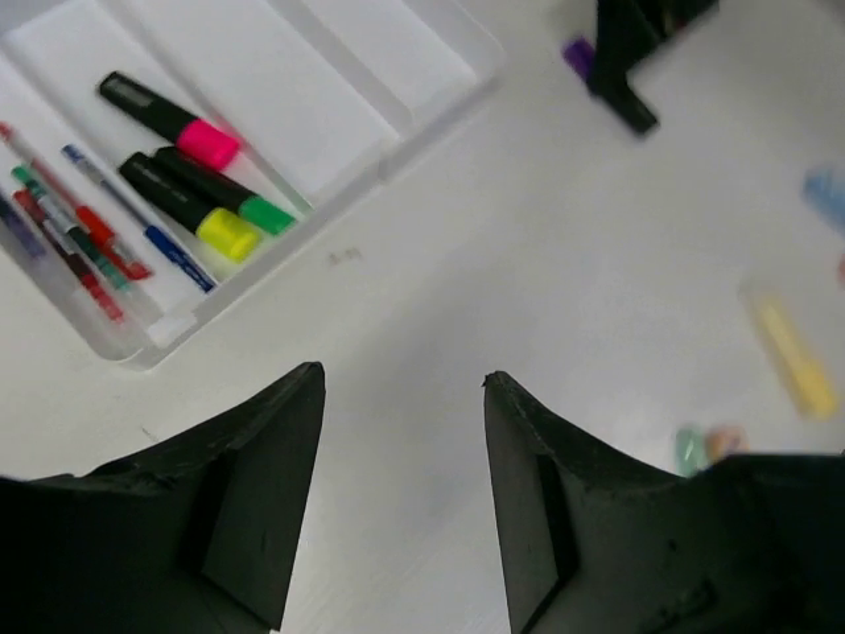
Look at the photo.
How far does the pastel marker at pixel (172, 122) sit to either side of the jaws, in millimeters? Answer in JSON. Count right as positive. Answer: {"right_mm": -173}
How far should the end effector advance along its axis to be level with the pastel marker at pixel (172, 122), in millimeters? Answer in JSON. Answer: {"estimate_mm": 255}
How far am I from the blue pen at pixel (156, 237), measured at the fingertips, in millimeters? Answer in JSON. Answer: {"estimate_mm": 276}
